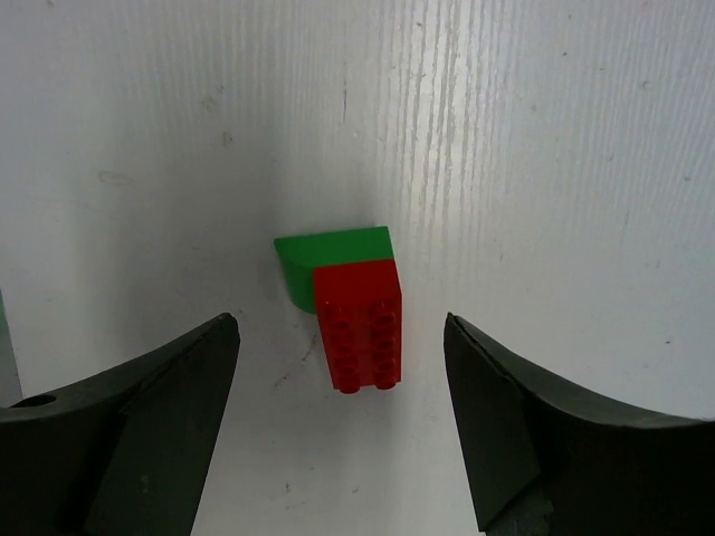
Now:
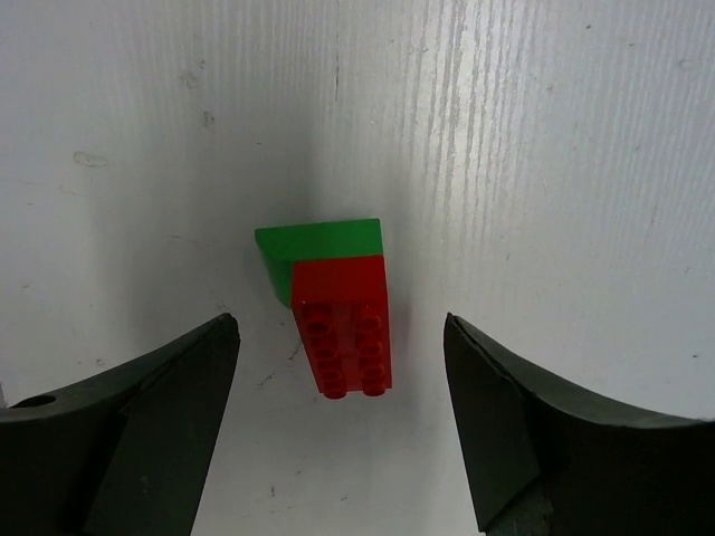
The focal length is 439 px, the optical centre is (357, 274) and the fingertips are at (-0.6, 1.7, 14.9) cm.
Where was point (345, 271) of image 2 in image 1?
[362, 274]
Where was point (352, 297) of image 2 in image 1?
[369, 297]
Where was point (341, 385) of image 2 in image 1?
[355, 380]
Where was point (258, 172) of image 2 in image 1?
[274, 186]
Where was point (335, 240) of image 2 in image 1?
[350, 246]
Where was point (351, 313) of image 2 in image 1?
[368, 311]
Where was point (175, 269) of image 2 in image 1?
[194, 278]
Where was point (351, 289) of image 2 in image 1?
[369, 290]
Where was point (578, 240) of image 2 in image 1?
[562, 241]
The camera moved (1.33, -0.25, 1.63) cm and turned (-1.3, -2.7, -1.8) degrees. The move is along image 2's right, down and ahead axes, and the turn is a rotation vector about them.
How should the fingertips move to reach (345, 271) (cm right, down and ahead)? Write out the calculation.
Match in image 1: (362, 274)
Lens distortion: small
Without the rotation = (362, 274) rotated by (1.3, 2.7, 1.8) degrees = (383, 265)
Shift in x = 383 - 345 = 38 px
Pixels from centre = 383 - 357 = 26 px
Depth = (focal length * move right - pixels from centre * move ahead) / shift = (439 * 1.33 - 26 * 1.63) / 38 = (583.87 - 42.38) / 38 = 541.49 / 38 = 14.2 cm
Right of the camera = (x - centre x) * depth / focal length = (345 - 357) * 14.2 / 439 = -0.4 cm
Down from the camera = (y - centre y) * depth / focal length = (271 - 274) * 14.2 / 439 = -0.1 cm
From the fingertips = (right, down, depth) - fingertips = (-0.4, -0.1, 14.2) - (-0.6, 1.7, 14.9) = (0.2, -1.8, -0.7) cm
Between the fingers? maybe
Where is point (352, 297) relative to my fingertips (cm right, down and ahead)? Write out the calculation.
Match in image 1: (369, 297)
Lens distortion: small
Without the rotation = (369, 297) rotated by (1.3, 2.7, 1.8) degrees = (389, 288)
Shift in x = 389 - 352 = 37 px
Pixels from centre = 389 - 357 = 32 px
Depth = (focal length * move right - pixels from centre * move ahead) / shift = (439 * 1.33 - 32 * 1.63) / 37 = (583.87 - 52.16) / 37 = 531.71 / 37 = 14.4 cm
Right of the camera = (x - centre x) * depth / focal length = (352 - 357) * 14.4 / 439 = -0.2 cm
Down from the camera = (y - centre y) * depth / focal length = (297 - 274) * 14.4 / 439 = 0.8 cm
From the fingertips = (right, down, depth) - fingertips = (-0.2, 0.8, 14.4) - (-0.6, 1.7, 14.9) = (0.4, -0.9, -0.5) cm
Between the fingers? yes
